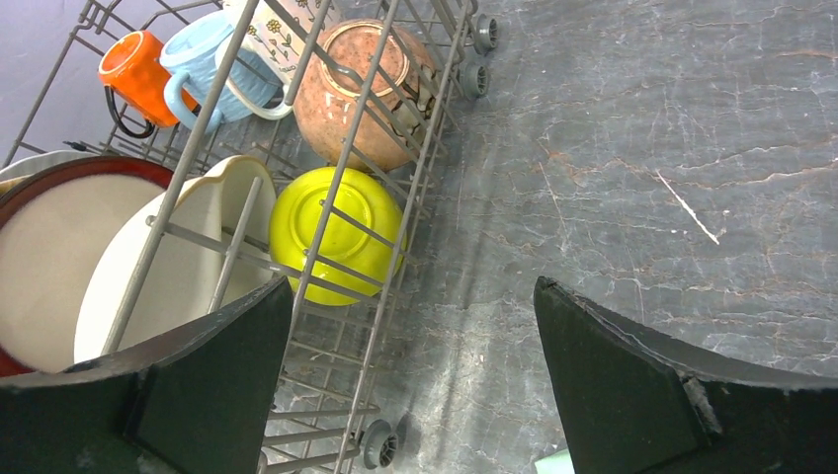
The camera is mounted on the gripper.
From the camera's point of view, which way should the gripper move to get away from the white patterned mug at (272, 39), right or left? Answer: right
Before grasping, the arm should get the smooth light-blue mug at (187, 56) into the image centre. Should the camera yaw right or left? Answer: left
